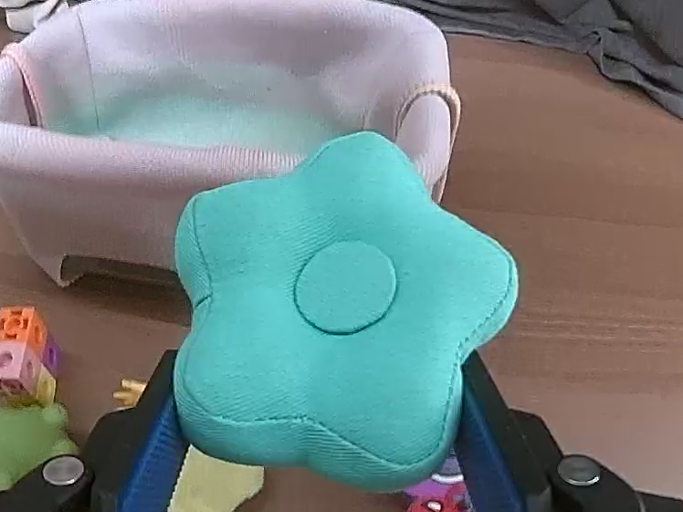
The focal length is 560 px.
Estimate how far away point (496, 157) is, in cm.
38.6
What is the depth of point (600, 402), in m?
0.249
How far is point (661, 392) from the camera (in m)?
0.249
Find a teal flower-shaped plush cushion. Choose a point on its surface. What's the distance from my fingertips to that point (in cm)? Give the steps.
Where the fingertips would meet: at (326, 364), depth ≈ 12.9 cm
Teal flower-shaped plush cushion: at (339, 295), depth ≈ 11.0 cm
Ahead = object depth - fingertip depth = 11.0 - 12.9 = -1.9 cm
Right of the fingertips ≈ 0.2 cm
Down from the fingertips ≈ -2.0 cm
Distance = √(ahead² + right² + down²) = √((-1.9)² + 0.2² + (-2.0)²) = 2.8 cm
